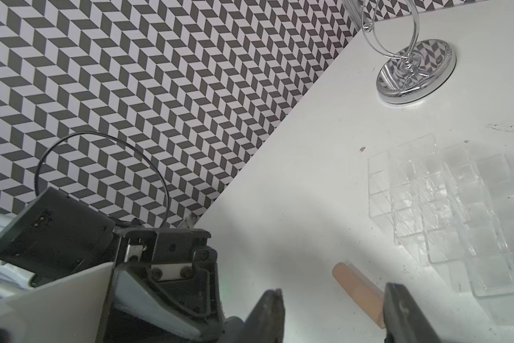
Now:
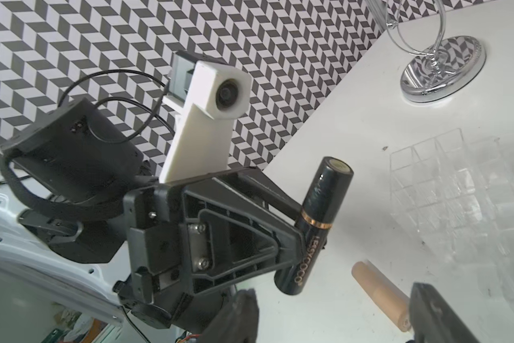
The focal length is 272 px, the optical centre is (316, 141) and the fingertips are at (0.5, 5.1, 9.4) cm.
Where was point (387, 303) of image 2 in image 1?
[367, 302]
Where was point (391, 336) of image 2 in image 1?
[371, 333]
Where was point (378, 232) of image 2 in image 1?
[357, 233]
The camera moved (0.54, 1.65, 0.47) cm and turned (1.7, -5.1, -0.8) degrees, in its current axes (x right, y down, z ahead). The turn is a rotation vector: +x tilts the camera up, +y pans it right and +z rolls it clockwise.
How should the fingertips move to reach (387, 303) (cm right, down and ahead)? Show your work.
In image 1: (367, 302)
Lens distortion: small, but non-square pixels can throw off triangulation
Depth ≈ 26.6 cm
Right of the camera ≈ 6.9 cm
Down from the camera ≈ 14.8 cm
From the fingertips = (right, down, depth) - fingertips = (6.9, 14.8, 26.6) - (0.5, 5.1, 9.4) = (6.4, 9.7, 17.2) cm
If I closed now, would that point be between the fingertips? no
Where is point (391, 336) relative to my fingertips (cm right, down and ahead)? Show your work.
In image 1: (371, 333)
Lens distortion: small, but non-square pixels can throw off triangulation
Depth ≈ 25.8 cm
Right of the camera ≈ 7.0 cm
Down from the camera ≈ 17.2 cm
From the fingertips = (right, down, depth) - fingertips = (7.0, 17.2, 25.8) - (0.5, 5.1, 9.4) = (6.5, 12.1, 16.4) cm
If I closed now, would that point be between the fingertips? no
